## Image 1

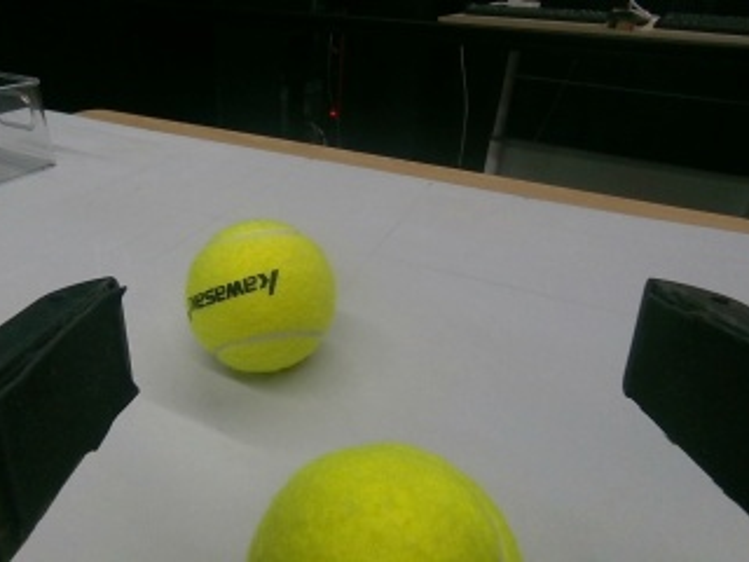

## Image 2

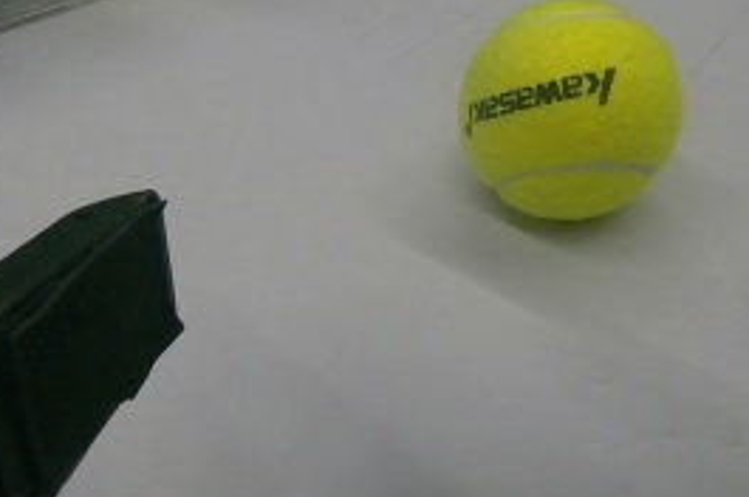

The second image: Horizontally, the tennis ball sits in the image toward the right.
